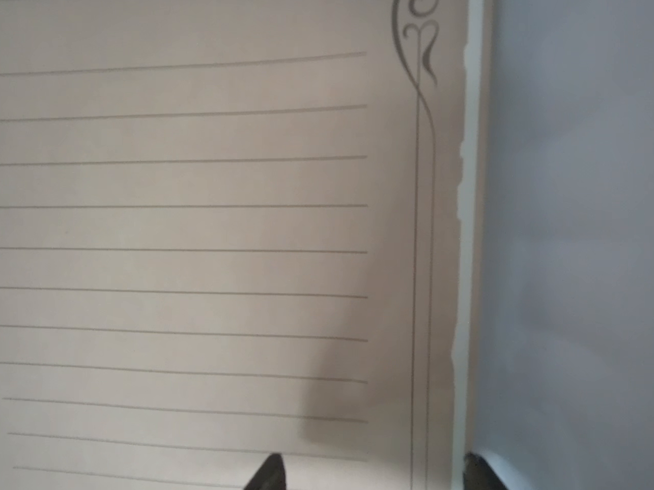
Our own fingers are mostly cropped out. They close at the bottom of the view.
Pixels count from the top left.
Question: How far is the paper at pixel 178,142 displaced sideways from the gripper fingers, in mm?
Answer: 56 millimetres left

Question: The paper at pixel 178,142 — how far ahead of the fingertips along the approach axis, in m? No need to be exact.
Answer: About 0.04 metres

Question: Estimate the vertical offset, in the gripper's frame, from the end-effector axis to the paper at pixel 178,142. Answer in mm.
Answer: 75 millimetres up

